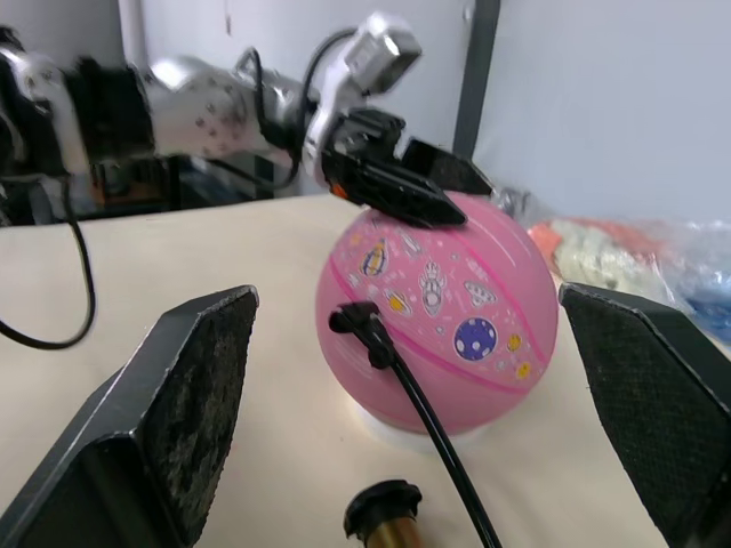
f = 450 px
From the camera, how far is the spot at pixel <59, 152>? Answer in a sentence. Seen from the camera, the spot at pixel <59, 152> lies at a depth of 26.0 centimetres.
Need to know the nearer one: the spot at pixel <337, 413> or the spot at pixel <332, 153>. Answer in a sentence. For the spot at pixel <337, 413> versus the spot at pixel <332, 153>, closer to the camera is the spot at pixel <332, 153>.
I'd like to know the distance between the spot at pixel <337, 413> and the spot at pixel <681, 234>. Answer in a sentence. The distance from the spot at pixel <337, 413> to the spot at pixel <681, 234> is 56.9 centimetres.
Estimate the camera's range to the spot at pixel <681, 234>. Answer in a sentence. The depth of the spot at pixel <681, 234> is 62.6 centimetres.
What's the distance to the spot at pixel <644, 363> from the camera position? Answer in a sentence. The camera sees the spot at pixel <644, 363> at a depth of 7.2 centimetres.
